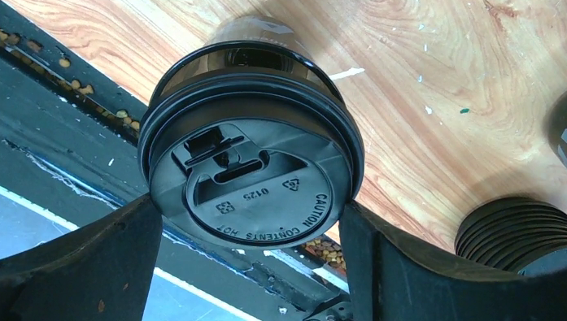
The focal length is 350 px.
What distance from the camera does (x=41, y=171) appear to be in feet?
0.911

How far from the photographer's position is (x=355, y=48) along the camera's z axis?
0.739ft

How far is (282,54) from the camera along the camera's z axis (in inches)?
5.18

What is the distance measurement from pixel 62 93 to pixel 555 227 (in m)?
0.375

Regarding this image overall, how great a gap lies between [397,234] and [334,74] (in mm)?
158

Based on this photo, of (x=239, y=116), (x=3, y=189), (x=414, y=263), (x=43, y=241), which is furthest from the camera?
(x=43, y=241)

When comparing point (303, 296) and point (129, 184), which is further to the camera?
point (303, 296)

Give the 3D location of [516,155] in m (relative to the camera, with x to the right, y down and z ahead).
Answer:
(0.179, -0.004, 0.277)

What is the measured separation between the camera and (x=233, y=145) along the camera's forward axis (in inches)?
4.53

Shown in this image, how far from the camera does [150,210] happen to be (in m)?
0.127

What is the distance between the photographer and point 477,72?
23.6cm

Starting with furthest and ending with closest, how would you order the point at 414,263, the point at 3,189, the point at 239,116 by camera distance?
the point at 3,189 > the point at 239,116 > the point at 414,263

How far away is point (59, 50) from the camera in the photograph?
0.241 meters

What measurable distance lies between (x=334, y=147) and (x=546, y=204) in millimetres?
256

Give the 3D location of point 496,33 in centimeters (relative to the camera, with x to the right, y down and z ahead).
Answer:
(13.1, -7.8, 22.1)

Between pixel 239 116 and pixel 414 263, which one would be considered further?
pixel 239 116

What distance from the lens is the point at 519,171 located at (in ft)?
0.940

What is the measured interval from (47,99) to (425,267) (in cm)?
27.2

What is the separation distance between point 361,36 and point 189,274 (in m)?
0.284

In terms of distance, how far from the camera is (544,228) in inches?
10.41

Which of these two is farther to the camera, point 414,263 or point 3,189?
point 3,189

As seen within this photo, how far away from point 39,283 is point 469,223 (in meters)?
0.315

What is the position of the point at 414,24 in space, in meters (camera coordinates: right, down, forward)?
(0.080, -0.083, 0.217)
